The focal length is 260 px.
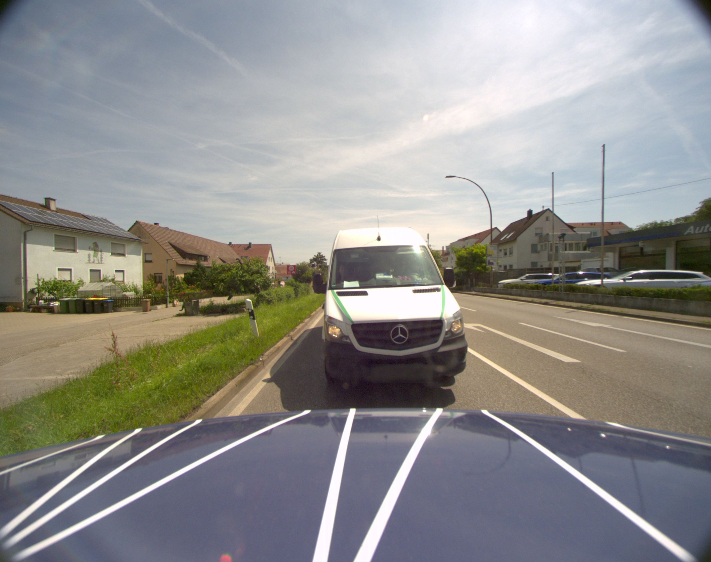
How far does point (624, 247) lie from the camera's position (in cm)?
2167

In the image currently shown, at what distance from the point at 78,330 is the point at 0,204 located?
1677cm

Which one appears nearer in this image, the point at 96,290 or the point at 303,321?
the point at 303,321

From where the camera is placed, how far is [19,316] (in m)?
17.4

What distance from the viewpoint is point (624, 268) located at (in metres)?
22.0

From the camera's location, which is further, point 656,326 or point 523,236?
point 523,236

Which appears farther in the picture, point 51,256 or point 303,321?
point 51,256

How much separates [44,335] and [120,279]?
1864 centimetres

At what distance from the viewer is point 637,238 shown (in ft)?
60.6

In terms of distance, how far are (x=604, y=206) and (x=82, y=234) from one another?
36.8 metres

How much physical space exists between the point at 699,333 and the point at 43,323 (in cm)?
2896

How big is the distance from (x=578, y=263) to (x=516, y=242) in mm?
12305

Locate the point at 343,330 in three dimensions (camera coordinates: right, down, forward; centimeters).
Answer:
(-15, 61, 311)

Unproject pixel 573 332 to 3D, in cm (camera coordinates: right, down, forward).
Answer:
(589, 140, 698)

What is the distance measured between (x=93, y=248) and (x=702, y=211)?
70.1m

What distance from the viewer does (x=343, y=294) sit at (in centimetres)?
397

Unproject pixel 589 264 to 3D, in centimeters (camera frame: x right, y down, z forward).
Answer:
(2230, -162, 2469)

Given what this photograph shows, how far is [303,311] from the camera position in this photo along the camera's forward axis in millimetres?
11578

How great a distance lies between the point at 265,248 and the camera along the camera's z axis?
7166 cm

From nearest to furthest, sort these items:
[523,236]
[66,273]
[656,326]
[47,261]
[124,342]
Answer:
[656,326] → [124,342] → [47,261] → [66,273] → [523,236]

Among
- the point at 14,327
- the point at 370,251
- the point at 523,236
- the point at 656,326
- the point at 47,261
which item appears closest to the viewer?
the point at 370,251

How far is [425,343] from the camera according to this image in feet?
9.78

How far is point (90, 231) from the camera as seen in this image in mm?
23237
